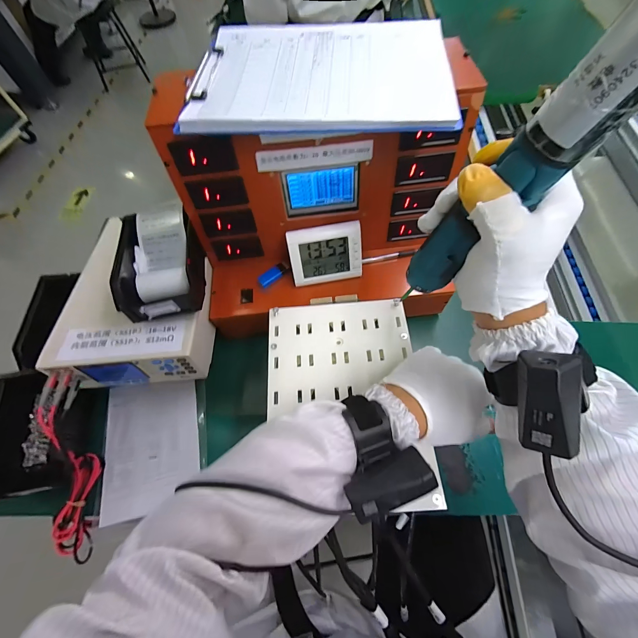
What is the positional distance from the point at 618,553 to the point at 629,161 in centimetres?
102.1

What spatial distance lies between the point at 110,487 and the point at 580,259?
54.54 inches

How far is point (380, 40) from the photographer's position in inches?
15.46

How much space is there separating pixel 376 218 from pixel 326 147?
133 millimetres

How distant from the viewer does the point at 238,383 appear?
0.520m

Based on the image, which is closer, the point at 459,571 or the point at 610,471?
the point at 610,471

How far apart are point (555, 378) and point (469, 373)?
125 millimetres

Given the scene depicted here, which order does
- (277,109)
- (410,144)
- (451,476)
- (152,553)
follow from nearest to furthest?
(152,553) → (277,109) → (410,144) → (451,476)

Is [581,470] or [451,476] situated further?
[451,476]

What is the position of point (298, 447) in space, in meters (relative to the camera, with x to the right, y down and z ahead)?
(-0.018, 0.109, 0.257)

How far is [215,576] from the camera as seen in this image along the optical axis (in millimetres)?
209

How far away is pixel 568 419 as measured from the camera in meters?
0.191

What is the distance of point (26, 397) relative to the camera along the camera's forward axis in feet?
1.581

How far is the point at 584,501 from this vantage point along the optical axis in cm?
21.6

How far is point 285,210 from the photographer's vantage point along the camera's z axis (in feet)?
1.510

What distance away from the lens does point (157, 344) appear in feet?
1.407

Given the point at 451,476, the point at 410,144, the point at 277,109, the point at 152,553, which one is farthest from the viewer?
the point at 451,476

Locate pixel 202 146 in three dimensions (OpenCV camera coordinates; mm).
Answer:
(-145, -215, 379)

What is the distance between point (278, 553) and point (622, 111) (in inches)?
13.36

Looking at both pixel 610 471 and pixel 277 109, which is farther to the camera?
pixel 277 109

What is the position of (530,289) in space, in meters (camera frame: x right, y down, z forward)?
(0.148, -0.020, 0.213)

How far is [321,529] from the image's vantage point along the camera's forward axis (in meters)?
0.264

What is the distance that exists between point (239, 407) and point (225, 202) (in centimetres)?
32.4
